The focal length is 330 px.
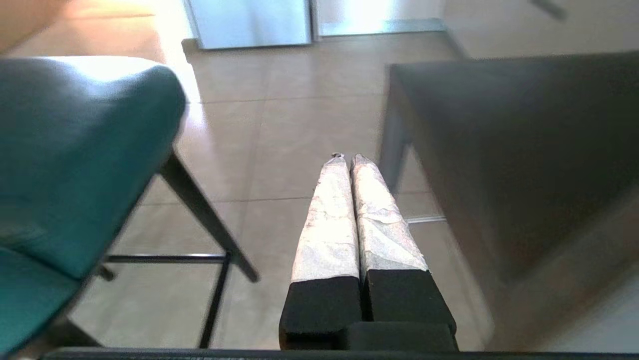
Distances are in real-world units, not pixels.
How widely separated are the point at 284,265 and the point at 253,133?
62.7cm

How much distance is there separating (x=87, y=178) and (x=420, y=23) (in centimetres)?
199.2

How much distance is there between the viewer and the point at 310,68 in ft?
5.52

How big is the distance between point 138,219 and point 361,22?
155.5 centimetres

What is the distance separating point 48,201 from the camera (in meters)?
0.25

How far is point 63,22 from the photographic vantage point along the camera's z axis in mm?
2220

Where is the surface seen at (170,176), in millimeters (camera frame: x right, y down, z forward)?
(-239, -12, 504)

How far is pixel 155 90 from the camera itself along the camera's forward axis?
389mm

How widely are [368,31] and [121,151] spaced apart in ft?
6.08

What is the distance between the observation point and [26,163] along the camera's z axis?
26.1 cm

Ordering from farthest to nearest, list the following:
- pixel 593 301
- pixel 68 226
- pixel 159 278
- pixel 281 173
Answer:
pixel 281 173 → pixel 159 278 → pixel 68 226 → pixel 593 301

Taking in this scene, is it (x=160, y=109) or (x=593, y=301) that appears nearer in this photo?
(x=593, y=301)

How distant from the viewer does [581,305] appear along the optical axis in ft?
0.55

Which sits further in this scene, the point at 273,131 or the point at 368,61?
the point at 368,61

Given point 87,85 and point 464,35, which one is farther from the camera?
point 464,35

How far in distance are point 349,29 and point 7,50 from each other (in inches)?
82.30

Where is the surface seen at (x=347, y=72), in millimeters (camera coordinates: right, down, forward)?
(123, -562, 1640)

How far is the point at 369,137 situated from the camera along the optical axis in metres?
1.29

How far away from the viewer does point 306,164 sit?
118.9 centimetres

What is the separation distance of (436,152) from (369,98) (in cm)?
119.0

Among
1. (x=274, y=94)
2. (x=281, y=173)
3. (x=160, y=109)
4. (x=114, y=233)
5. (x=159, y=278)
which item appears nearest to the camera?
(x=114, y=233)

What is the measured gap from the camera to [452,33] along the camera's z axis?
1.67m

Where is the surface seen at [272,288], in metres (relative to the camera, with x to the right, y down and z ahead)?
(-0.133, 0.277, 0.857)
